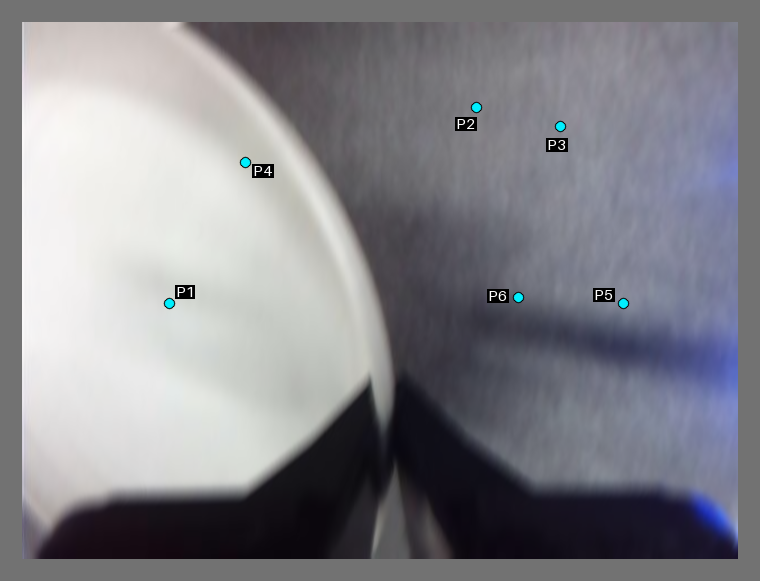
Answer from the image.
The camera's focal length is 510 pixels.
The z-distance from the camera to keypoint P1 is 16.2 cm.
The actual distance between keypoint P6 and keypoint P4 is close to 8.2 cm.
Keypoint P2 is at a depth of 13.2 cm.
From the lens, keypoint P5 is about 13.1 cm away.
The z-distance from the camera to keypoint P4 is 13.5 cm.
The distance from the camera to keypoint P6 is 14.0 cm.
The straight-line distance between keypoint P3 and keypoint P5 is 4.7 cm.
